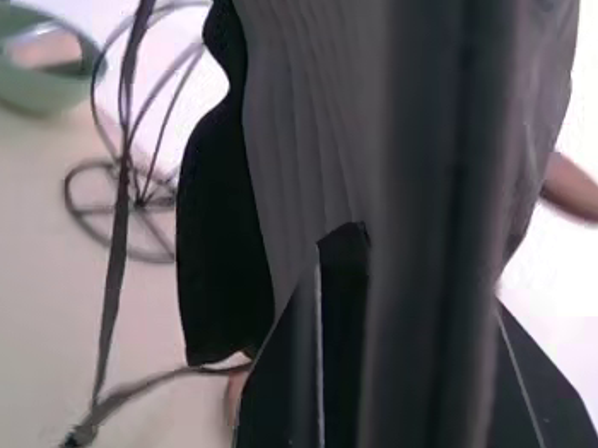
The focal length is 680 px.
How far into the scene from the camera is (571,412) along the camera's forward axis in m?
0.07

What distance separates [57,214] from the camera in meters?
0.54

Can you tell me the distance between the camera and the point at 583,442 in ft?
0.21

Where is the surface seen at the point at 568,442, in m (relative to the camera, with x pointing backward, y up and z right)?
(-0.065, -0.021, 0.026)

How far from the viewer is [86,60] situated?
652 millimetres

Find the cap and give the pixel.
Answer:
[386, 55]

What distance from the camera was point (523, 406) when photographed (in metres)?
0.07

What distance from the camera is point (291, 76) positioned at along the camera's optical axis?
12.8cm

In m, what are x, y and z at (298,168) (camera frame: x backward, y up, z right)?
(-0.131, 0.011, 0.000)

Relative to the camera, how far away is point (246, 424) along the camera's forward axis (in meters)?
0.07

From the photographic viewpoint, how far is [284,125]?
5.21 inches
